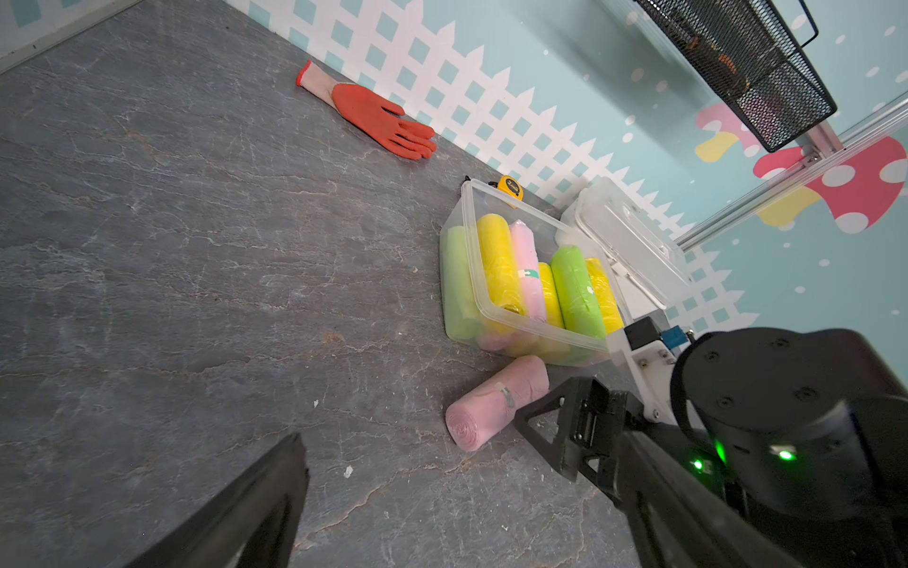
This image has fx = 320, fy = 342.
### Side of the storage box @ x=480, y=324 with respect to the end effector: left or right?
right

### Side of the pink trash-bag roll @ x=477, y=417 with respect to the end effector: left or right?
right

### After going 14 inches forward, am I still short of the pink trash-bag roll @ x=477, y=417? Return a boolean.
false

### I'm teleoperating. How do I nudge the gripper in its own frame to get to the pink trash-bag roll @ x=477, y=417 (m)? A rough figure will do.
right 0.02 meters, down 0.16 meters and forward 0.15 meters

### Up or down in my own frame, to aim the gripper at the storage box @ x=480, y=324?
down

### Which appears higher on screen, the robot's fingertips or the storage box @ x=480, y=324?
the storage box @ x=480, y=324

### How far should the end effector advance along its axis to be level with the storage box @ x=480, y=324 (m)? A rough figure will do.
0.22 meters

